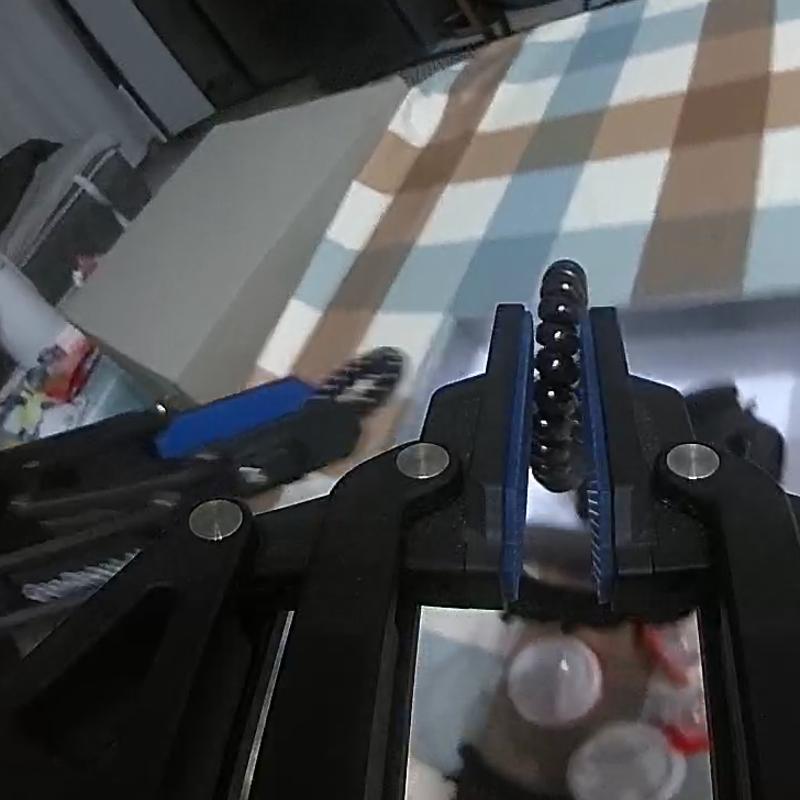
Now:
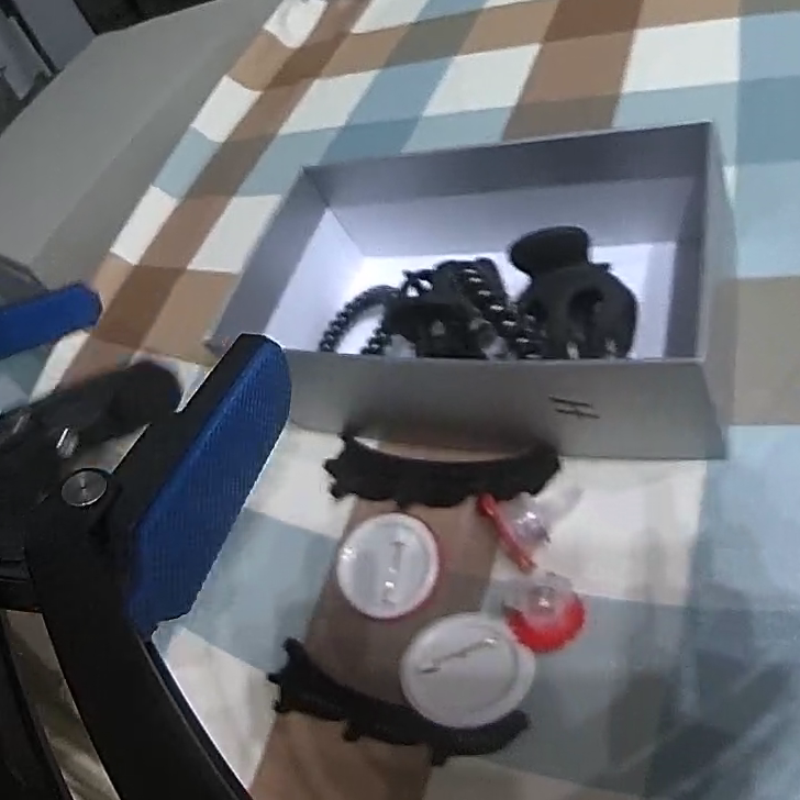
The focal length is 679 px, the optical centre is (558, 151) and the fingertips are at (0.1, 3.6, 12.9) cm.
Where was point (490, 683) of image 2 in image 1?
[646, 782]
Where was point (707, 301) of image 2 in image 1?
out of view
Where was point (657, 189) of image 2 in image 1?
[798, 334]
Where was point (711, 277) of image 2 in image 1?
out of view
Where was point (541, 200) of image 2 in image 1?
[689, 347]
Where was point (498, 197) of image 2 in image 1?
[648, 343]
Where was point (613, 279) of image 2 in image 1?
[762, 424]
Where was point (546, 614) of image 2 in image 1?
[698, 723]
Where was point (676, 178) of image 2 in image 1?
out of view
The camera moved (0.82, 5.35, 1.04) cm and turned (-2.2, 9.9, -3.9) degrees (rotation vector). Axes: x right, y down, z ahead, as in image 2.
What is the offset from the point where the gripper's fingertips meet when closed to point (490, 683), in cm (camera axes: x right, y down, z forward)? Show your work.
Match in image 1: (646, 782)
Lens distortion: too large to triangulate
Depth ~ 15.7 cm
Right of the camera ~ -2.1 cm
Down from the camera ~ 16.0 cm
Offset = (right, down, depth) - fingertips = (-2.1, 16.0, 15.7) - (0.1, 3.6, 12.9) = (-2.2, 12.4, 2.8) cm
Would the fingertips close on that exact spot? no
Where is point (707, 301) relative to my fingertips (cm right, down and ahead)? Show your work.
Match in image 1: out of view, so can't triangulate
Depth ~ 17.6 cm
Right of the camera ~ 4.0 cm
Down from the camera ~ 4.0 cm
Offset = (right, down, depth) - fingertips = (4.0, 4.0, 17.6) - (0.1, 3.6, 12.9) = (3.9, 0.4, 4.7) cm
Would the fingertips close on that exact spot? no
